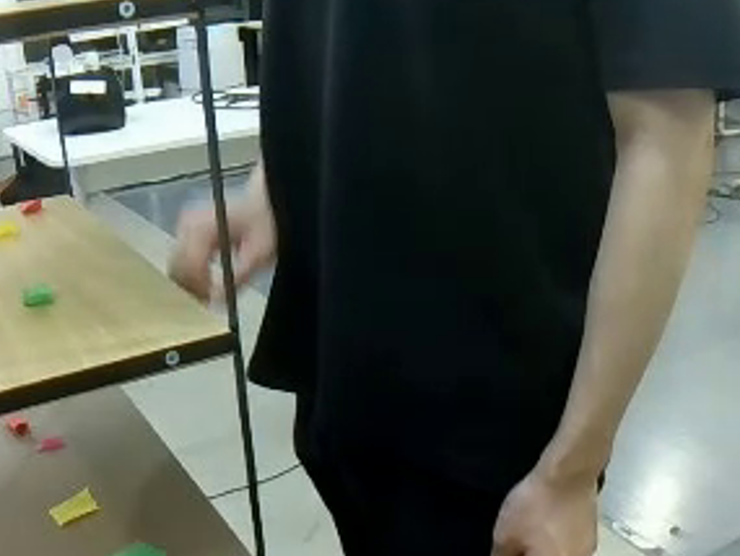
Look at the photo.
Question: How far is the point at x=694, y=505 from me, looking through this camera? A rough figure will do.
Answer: around 80 inches

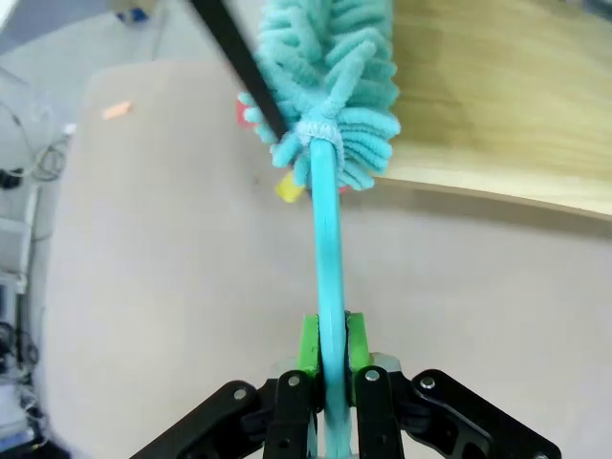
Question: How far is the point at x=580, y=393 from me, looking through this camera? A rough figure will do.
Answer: around 12 inches

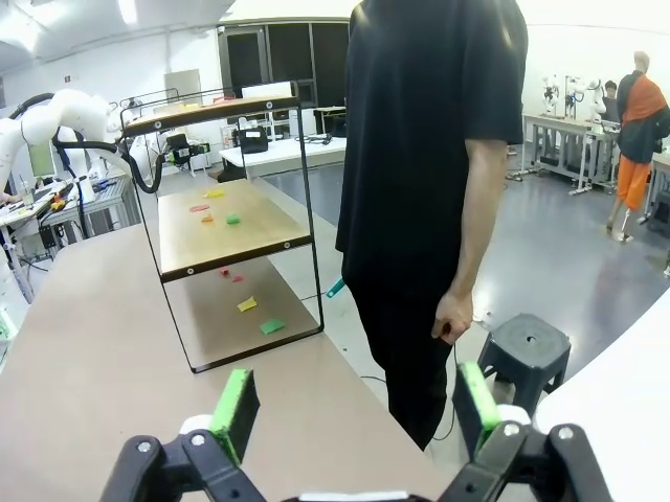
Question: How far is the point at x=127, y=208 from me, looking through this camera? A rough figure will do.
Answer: around 89 inches

